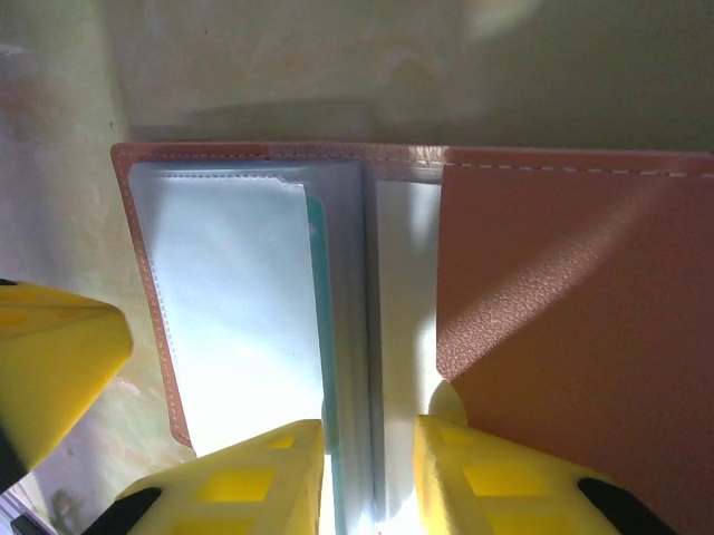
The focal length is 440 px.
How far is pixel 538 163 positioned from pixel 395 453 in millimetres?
71

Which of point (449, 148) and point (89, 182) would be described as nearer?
point (449, 148)

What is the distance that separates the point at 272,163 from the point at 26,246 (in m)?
0.172

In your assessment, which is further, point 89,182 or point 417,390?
point 89,182

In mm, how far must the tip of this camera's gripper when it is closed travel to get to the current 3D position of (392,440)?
10

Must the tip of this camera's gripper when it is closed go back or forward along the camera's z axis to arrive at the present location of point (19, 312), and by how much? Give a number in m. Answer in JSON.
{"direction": "forward", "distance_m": 0.018}

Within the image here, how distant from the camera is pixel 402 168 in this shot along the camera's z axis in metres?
0.081

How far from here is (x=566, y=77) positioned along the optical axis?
6.4cm

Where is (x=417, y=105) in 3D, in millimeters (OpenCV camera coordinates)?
(10, -29, 78)

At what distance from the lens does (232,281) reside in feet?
0.300

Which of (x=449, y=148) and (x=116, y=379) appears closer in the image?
(x=449, y=148)

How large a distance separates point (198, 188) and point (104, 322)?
0.060 m

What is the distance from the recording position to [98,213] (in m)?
0.149

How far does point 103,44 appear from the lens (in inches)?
4.71

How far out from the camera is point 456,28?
0.229ft

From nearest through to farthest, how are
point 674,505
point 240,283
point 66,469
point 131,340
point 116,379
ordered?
point 674,505 < point 240,283 < point 131,340 < point 116,379 < point 66,469

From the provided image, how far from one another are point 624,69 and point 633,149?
0.037 feet

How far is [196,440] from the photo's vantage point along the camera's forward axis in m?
0.126

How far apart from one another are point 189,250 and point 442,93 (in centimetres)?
6.2

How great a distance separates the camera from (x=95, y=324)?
0.117m

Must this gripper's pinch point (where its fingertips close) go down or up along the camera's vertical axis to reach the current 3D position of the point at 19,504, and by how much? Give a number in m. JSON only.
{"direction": "down", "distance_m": 0.171}

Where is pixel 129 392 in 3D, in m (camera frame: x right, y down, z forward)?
(-0.097, 0.053, 0.182)

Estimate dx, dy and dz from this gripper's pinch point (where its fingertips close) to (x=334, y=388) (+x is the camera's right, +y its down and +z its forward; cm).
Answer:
(-0.7, -1.3, -0.7)

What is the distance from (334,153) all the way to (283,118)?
0.049 feet

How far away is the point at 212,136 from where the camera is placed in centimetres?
10.8

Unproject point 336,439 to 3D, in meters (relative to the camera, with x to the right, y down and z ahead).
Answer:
(-0.005, 0.036, 0.090)

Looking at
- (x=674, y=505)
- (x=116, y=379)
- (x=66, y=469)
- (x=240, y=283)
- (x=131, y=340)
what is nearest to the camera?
(x=674, y=505)
